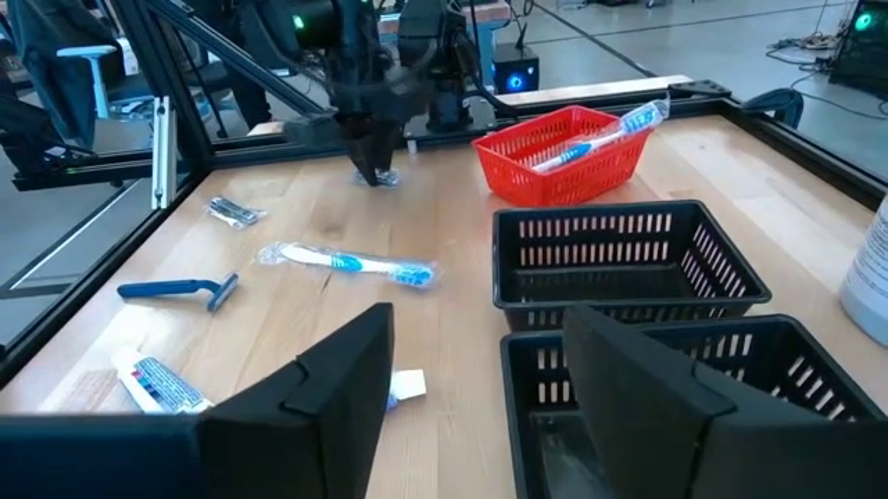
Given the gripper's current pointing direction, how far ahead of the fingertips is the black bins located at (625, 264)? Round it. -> 24 cm along the approach axis.
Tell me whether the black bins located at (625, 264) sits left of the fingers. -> No.
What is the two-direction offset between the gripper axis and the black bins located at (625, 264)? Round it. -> The gripper should go 14 cm to the right and 8 cm down.
